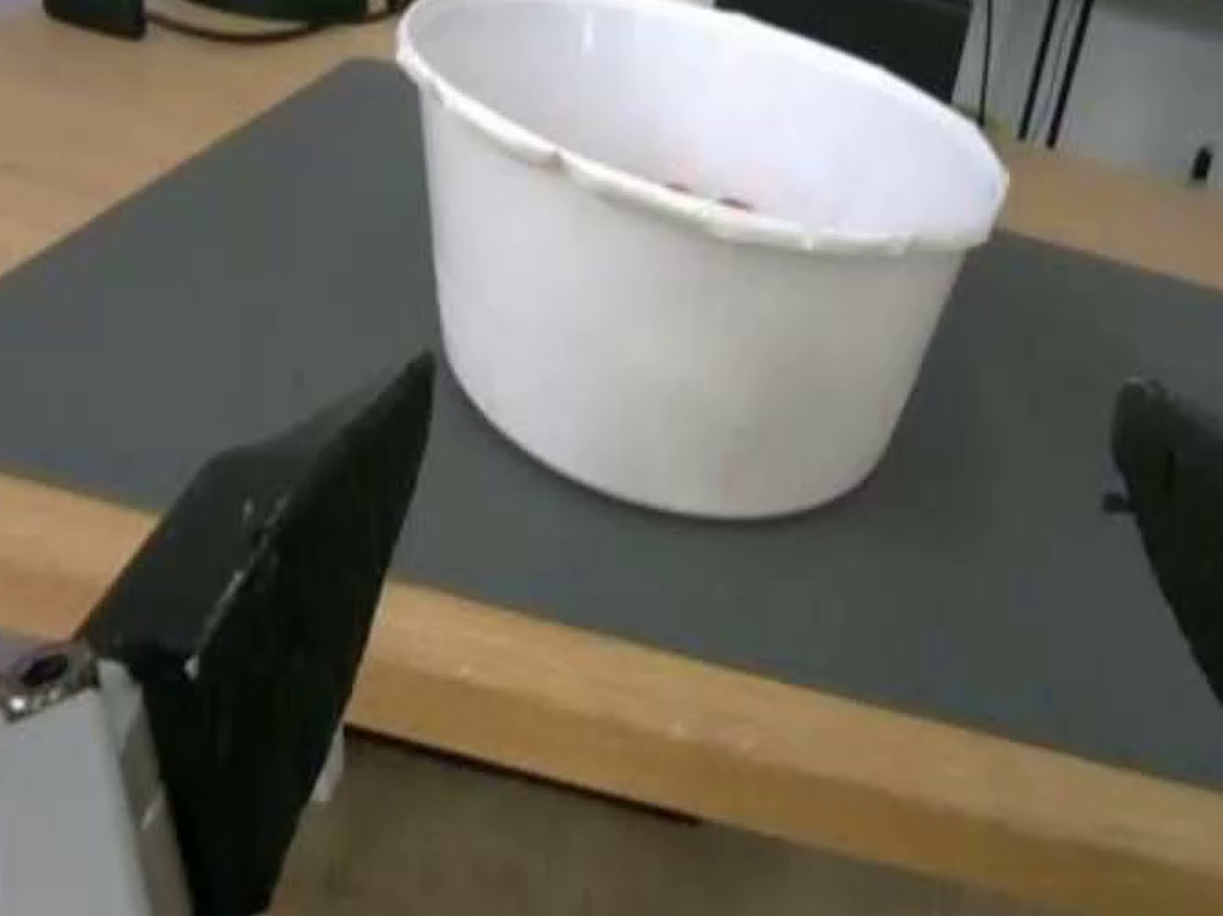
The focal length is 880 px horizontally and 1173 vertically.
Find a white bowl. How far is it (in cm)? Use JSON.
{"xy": [683, 265], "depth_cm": 25.5}
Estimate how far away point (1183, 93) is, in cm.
289.4
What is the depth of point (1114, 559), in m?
0.35
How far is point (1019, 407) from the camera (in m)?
0.42
